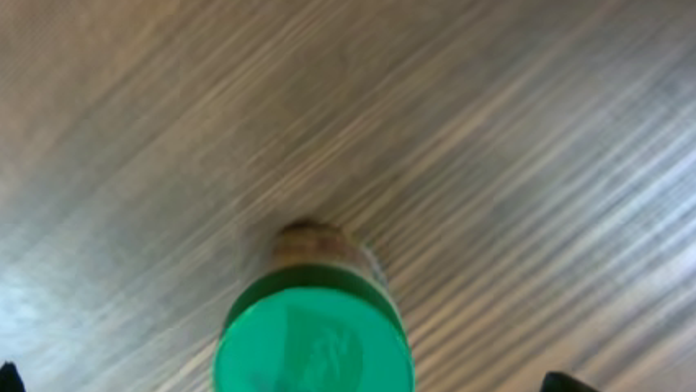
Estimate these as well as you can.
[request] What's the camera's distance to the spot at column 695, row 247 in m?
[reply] 0.257 m
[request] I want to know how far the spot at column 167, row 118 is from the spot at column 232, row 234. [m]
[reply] 0.061 m
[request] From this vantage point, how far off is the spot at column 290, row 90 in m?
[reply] 0.235 m
